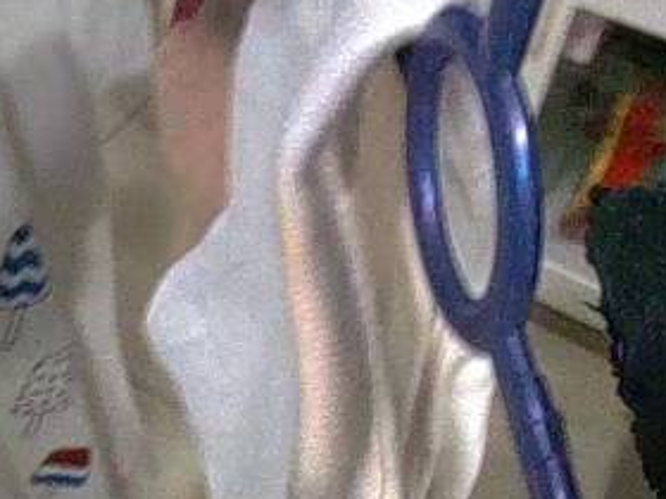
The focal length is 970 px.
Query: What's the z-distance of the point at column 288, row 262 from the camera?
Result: Approximately 15.8 cm.
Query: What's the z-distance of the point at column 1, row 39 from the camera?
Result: Approximately 36.9 cm.
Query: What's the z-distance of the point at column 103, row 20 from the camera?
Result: Approximately 45.0 cm.
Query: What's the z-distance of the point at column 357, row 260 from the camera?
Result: Approximately 16.3 cm.
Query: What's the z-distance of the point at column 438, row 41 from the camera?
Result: Approximately 13.4 cm.
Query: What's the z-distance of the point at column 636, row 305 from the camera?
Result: Approximately 9.9 cm.
